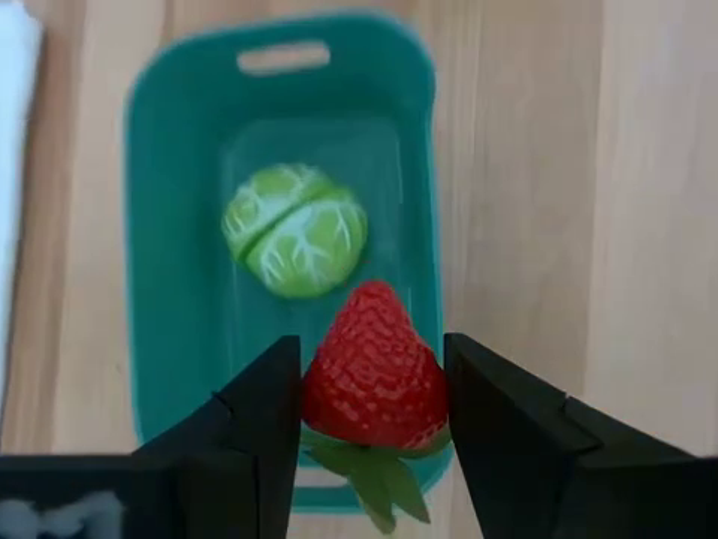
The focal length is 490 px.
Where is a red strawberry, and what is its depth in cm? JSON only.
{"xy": [374, 381], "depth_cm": 9.0}
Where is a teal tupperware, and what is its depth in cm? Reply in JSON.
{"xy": [222, 120], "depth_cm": 19.8}
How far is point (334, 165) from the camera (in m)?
0.206
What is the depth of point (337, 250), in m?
0.172
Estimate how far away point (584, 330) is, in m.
0.190
